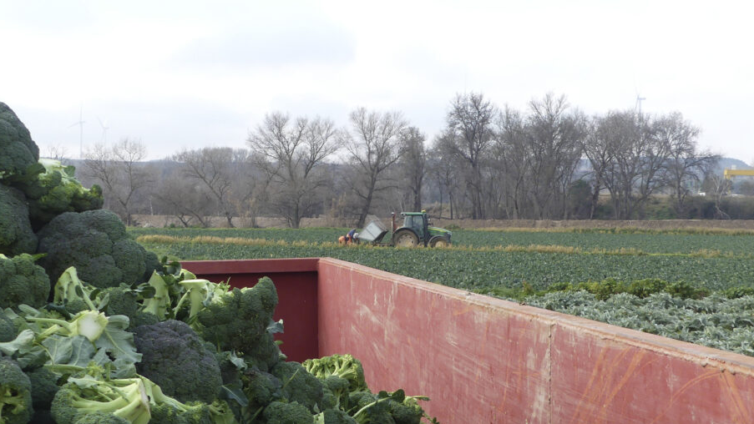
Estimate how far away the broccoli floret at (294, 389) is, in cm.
376.2
